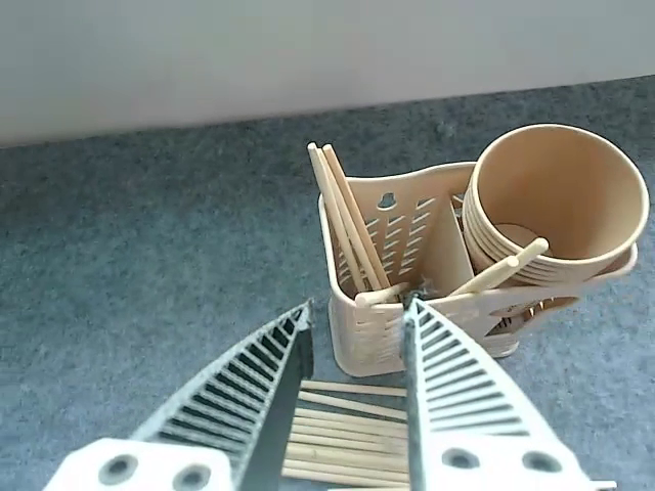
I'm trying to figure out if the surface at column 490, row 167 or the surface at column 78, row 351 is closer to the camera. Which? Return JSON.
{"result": "surface at column 490, row 167"}

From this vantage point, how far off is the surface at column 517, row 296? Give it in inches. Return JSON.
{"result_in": 8.8}

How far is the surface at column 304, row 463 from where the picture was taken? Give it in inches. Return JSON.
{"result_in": 12.6}

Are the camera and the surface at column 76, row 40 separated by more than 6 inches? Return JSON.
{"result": true}

